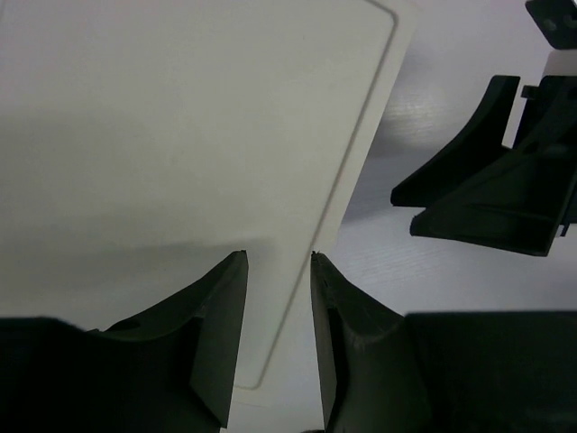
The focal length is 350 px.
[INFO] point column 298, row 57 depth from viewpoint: 169 mm
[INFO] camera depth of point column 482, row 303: 422 mm
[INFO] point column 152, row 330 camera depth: 71 mm
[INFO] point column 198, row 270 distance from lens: 176 mm
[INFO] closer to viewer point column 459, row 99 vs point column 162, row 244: Point column 162, row 244
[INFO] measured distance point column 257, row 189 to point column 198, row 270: 50 mm
